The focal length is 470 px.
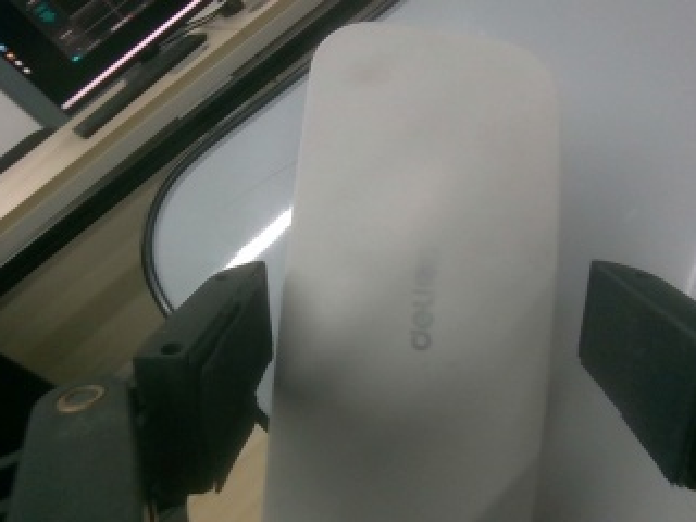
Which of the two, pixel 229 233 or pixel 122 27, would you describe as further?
pixel 122 27

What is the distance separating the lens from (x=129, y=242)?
3.908 feet

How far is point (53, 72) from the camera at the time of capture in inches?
52.05

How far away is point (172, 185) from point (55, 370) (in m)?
1.43

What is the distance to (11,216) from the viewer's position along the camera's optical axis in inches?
42.83

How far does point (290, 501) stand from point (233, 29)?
49.89 inches

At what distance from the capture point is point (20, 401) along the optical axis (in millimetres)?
1019

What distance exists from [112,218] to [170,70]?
42.2cm

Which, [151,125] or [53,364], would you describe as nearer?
[151,125]

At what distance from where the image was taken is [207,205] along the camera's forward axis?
131 mm

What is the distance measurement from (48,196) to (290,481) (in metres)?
1.21

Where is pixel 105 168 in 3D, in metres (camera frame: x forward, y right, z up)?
(1.125, -0.556, 0.213)

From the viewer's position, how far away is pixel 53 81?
4.374 feet

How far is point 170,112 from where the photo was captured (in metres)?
1.13

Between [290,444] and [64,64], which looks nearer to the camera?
[290,444]

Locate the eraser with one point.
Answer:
(425, 294)

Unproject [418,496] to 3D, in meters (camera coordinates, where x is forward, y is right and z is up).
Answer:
(0.086, 0.013, -0.043)

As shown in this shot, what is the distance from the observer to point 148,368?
6.7cm
